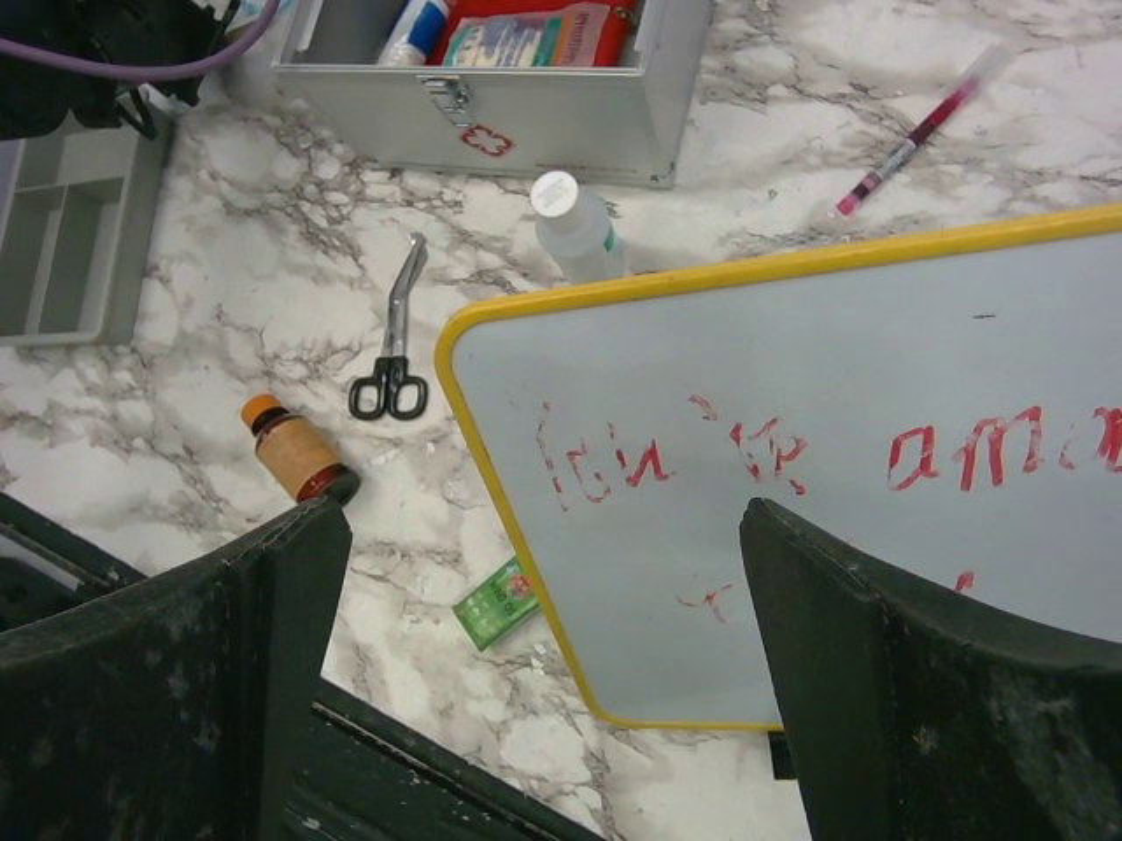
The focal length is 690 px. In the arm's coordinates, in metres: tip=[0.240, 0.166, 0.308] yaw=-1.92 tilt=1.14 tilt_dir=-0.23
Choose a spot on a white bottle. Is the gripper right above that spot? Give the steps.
White bottle: at (574, 228)
Where the gripper would land: (652, 558)
Gap right in the image: about -0.045 m
Gap up in the image: about 0.193 m
Image right, in the arm's axes = (cos(yaw), sin(yaw)) = (cos(-1.92), sin(-1.92)) = (-0.342, -0.940)
Image up, in the arm's axes = (-sin(yaw), cos(yaw)) = (0.940, -0.342)
Move = gap right * image right + gap up * image up = -0.045 * (-0.342, -0.940) + 0.193 * (0.940, -0.342) = (0.197, -0.024) m
Goal = tip + move = (0.240, 0.166) + (0.197, -0.024) = (0.437, 0.142) m
Distance to move = sqrt(0.197^2 + (-0.024)^2) = 0.198 m
Lined up (within 0.02 m)? 0.198 >= 0.02, so no
